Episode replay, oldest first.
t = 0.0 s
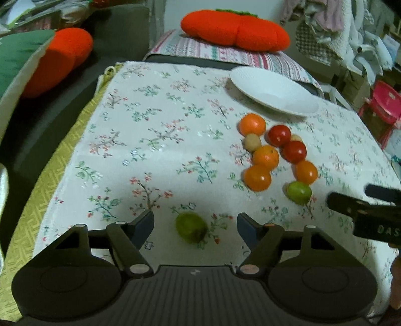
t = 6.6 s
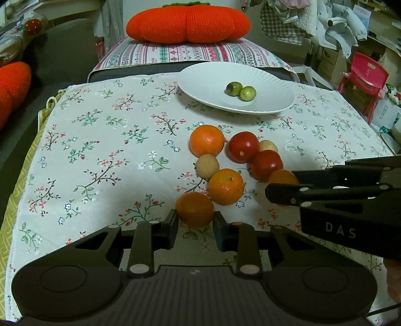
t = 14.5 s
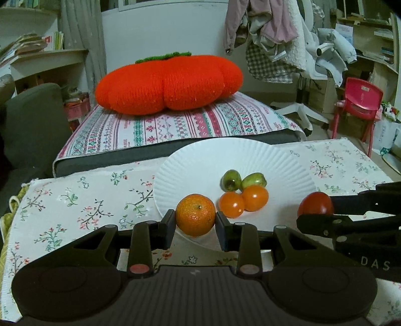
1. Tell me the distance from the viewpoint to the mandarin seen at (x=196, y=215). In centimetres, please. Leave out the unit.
14.3
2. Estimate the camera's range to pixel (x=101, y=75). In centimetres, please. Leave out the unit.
137.4
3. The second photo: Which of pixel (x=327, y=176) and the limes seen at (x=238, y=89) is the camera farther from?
limes seen at (x=238, y=89)
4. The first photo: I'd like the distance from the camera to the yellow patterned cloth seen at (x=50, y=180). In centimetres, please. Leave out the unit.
19.9
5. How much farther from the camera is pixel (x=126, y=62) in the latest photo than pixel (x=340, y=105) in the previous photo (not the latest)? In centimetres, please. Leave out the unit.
107.3
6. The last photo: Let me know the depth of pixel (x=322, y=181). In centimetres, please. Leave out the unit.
28.2
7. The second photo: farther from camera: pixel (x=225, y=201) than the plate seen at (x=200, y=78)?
No.
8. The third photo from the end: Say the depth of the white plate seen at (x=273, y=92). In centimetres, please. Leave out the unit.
40.3
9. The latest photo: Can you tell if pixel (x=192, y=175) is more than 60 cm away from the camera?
No.
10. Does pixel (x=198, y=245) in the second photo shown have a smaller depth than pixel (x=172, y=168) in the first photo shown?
Yes.
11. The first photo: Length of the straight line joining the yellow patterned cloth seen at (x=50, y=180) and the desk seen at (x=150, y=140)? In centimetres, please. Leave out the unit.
15.8
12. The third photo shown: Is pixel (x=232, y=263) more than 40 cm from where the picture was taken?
No.
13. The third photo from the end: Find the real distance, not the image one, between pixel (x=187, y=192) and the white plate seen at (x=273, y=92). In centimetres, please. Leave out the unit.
35.1
